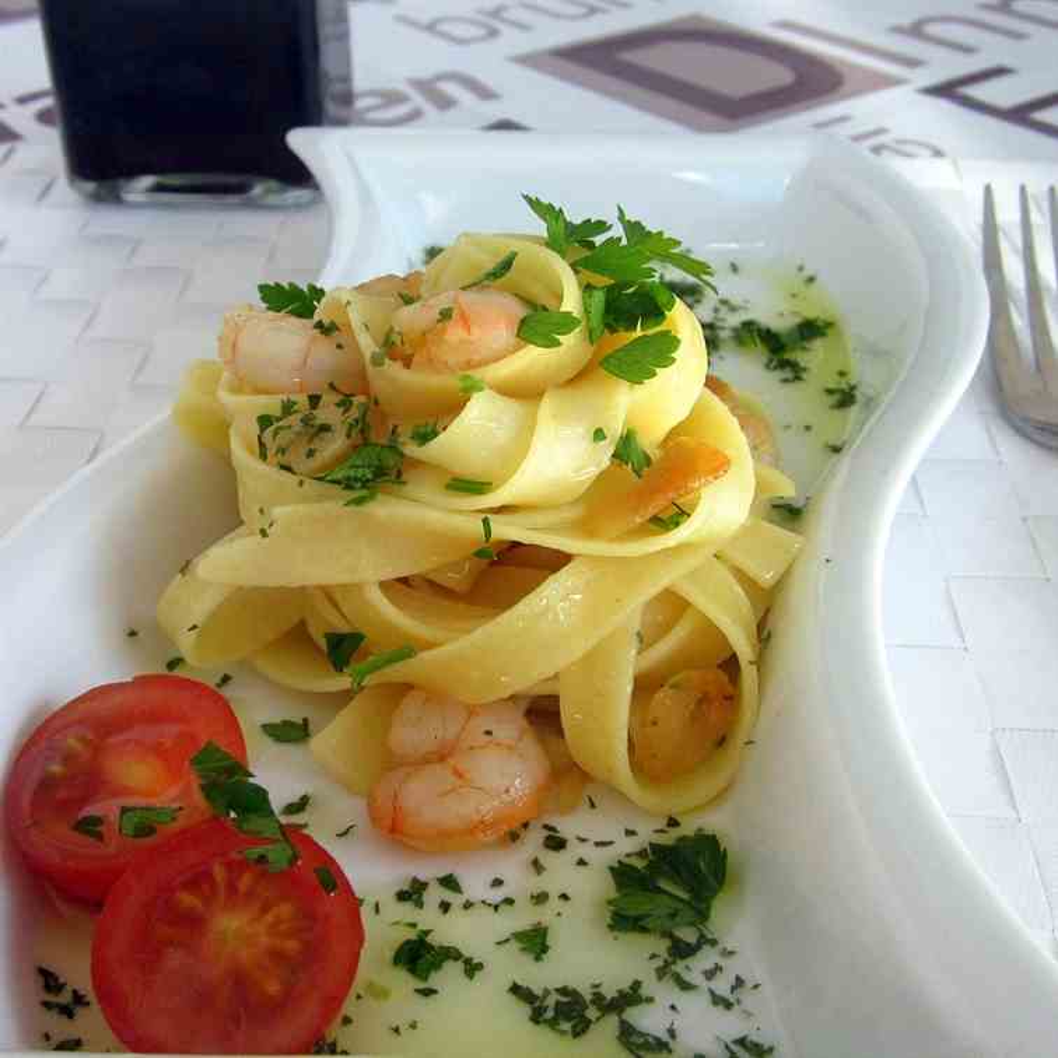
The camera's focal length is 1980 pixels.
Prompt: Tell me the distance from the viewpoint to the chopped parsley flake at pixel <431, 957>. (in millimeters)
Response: 233

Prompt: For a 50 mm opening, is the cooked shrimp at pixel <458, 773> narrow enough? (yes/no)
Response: Yes.

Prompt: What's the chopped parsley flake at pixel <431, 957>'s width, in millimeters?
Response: 6

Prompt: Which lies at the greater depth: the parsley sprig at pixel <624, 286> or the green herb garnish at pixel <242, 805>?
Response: parsley sprig

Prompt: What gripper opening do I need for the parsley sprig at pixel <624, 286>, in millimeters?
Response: 29

